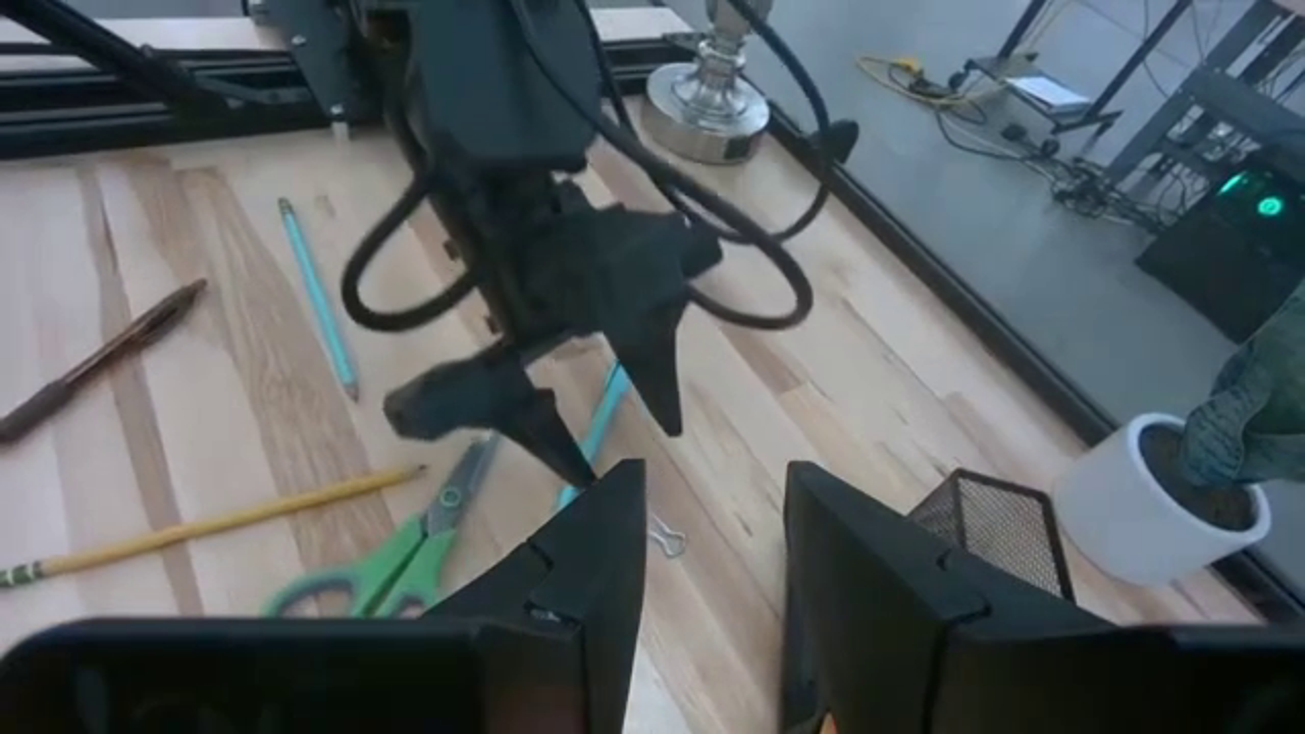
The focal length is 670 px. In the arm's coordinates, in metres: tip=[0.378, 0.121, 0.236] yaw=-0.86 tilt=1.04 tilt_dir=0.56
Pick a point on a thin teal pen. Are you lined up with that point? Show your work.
Thin teal pen: pixel (323, 312)
Spot straight below the gripper: below the picture
Error right in the picture: about -0.164 m
Error up in the picture: about 0.235 m
Picture right, in the arm's axes = (cos(yaw), sin(yaw)) = (cos(-0.86), sin(-0.86)) = (0.652, -0.758)
Picture up, in the arm's axes = (-sin(yaw), cos(yaw)) = (0.758, 0.652)
Move = error right * picture right + error up * picture up = -0.164 * (0.652, -0.758) + 0.235 * (0.758, 0.652) = (0.071, 0.278) m
New position = tip + move = (0.378, 0.121) + (0.071, 0.278) = (0.449, 0.399) m
Distance to move = sqrt(0.071^2 + 0.278^2) = 0.287 m
Lined up (within 0.02 m)? 0.287 >= 0.02, so no
